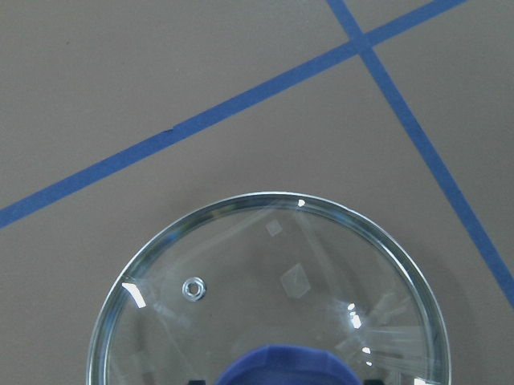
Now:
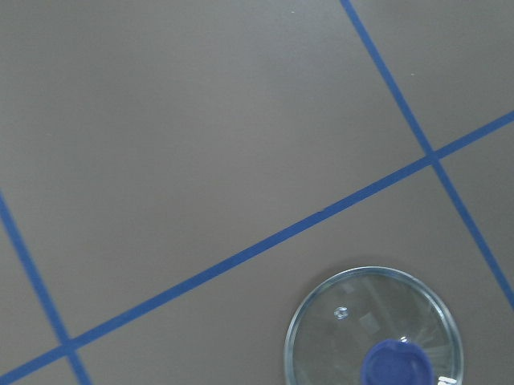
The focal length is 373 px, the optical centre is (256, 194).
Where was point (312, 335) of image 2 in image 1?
[142, 328]
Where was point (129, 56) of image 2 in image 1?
out of view
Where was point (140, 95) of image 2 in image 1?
out of view
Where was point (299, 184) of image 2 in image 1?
[137, 82]
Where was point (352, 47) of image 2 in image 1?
out of view
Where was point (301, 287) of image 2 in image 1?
[129, 247]
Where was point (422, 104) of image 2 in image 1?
out of view
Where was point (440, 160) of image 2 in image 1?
[374, 48]
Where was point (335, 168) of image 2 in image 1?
[197, 59]
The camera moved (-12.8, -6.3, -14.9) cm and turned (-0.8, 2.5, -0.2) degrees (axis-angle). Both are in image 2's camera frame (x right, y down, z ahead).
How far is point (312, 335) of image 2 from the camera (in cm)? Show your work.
Same point in image 1: (142, 328)
Lens distortion: small
With the camera's turn undone = (142, 328) rotated by (0.8, -2.5, 0.2) degrees = (124, 324)
Shift in x = 124 − 312 = -188 px
Pixels from centre = 124 − 256 = -132 px
Depth = (focal length × move right − pixels from centre × move ahead) / shift = (373 × (-12.8) − (-132) × (-14.9)) / (-188) = (-4774.4 − 1966.8) / (-188) = -6741.2 / (-188) = 35.9 cm
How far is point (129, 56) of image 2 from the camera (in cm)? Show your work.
Same point in image 1: out of view, so can't triangulate
Depth by eye ≈ 37.7 cm
